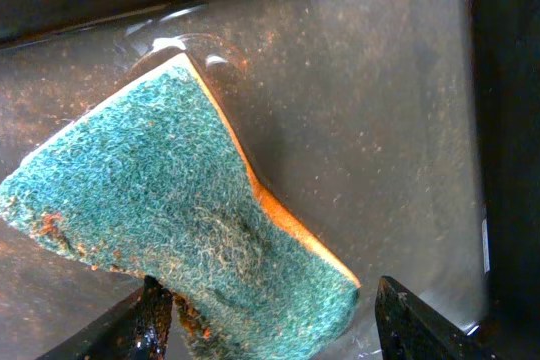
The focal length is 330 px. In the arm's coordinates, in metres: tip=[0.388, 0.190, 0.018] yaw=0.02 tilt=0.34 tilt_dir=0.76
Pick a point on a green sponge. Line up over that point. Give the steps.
Green sponge: pixel (136, 195)
Going straight down, the gripper lands at: (251, 252)
Offset right in the image ~ -0.034 m
Offset up in the image ~ 0.031 m
Image right, in the arm's axes = (cos(yaw), sin(yaw)) = (cos(0.02), sin(0.02)) = (1.000, 0.020)
Image up, in the arm's axes = (-sin(yaw), cos(yaw)) = (-0.020, 1.000)
Move = offset right * image right + offset up * image up = -0.034 * (1.000, 0.020) + 0.031 * (-0.020, 1.000) = (-0.035, 0.030) m
Target = tip + move = (0.388, 0.190) + (-0.035, 0.030) = (0.353, 0.220) m
Length of the move = sqrt((-0.035)**2 + 0.030**2) = 0.046 m
Lined up before the move (within 0.02 m)? 0.046 >= 0.02, so no
